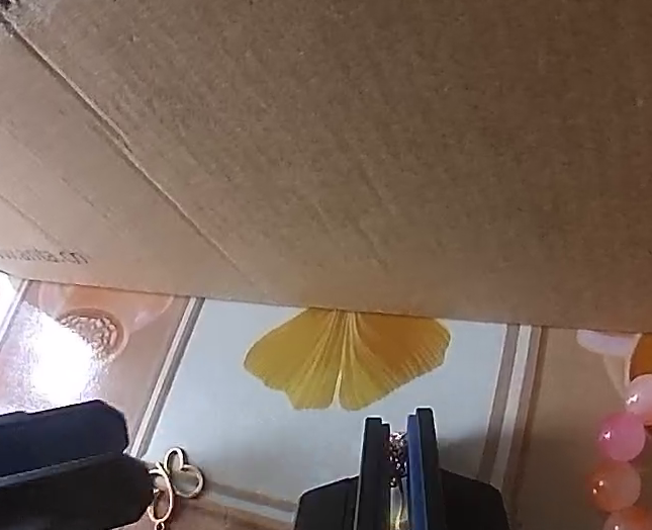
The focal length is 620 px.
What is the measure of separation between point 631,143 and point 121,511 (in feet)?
0.393

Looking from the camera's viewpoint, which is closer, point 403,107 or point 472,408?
point 403,107

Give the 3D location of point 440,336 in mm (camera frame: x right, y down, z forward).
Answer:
(26, 16, 140)

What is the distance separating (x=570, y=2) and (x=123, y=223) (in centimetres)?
11.8

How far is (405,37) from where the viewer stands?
0.072 m

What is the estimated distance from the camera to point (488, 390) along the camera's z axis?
12.7 cm

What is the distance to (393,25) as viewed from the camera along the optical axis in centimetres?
7.0

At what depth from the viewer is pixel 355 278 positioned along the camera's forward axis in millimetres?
136

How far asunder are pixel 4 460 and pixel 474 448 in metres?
0.109

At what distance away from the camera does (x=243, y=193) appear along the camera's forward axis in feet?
0.387

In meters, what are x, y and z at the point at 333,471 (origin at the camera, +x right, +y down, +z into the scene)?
(0.001, 0.046, 0.133)

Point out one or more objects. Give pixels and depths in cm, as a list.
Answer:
- cardboard box (501,102): 7.6 cm

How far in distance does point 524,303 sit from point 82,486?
0.100m

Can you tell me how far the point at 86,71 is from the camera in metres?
0.096

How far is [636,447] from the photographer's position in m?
0.102

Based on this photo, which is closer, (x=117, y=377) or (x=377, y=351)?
(x=377, y=351)

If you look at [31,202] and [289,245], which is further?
[31,202]

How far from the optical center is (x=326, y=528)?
90mm
